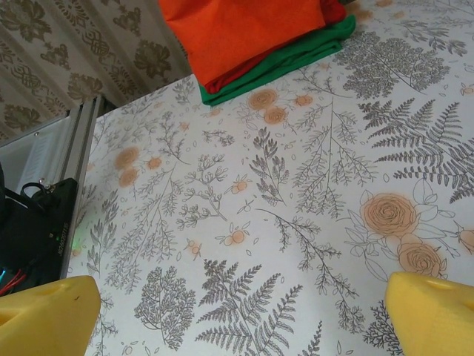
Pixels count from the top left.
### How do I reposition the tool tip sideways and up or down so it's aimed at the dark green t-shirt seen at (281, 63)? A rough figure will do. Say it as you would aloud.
six centimetres right, five centimetres up

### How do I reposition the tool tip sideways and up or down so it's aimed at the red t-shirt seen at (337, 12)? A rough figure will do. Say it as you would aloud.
thirteen centimetres right, eleven centimetres up

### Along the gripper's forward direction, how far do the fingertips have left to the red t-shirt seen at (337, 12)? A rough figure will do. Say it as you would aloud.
thirty-six centimetres

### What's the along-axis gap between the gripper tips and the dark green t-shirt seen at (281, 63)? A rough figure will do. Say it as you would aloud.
thirty-five centimetres

